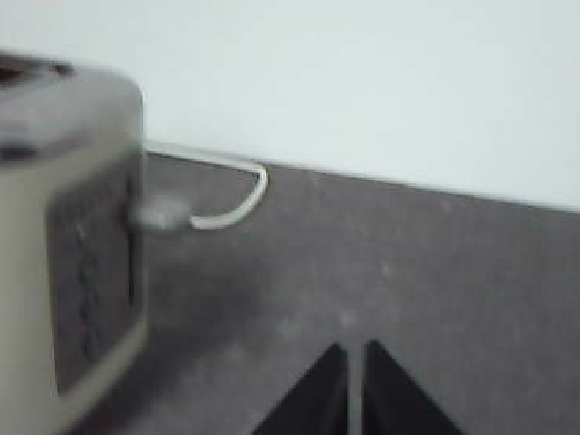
From the camera's point of view, is pixel (37,19) or pixel (501,8) farther away? Reply in plain English. Pixel (37,19) is further.
closest to cam between pixel (363,115) and pixel (476,306)? Reply in plain English. Pixel (476,306) is nearer.
Is it more than 700 mm from the camera to pixel (273,292)? Reply YES or NO. NO
how about pixel (448,309), is it farther than 1100 mm from the camera
Reply YES or NO. NO
Can you tell how far pixel (424,349) is from the camera? No need to be exact. Reply in plain English. Pixel (424,349) sits about 489 mm away.
Based on this photo, what's the distance between pixel (476,306) and pixel (448,309)? No need to be exact. Reply in plain English. Roughly 25 mm in a straight line.
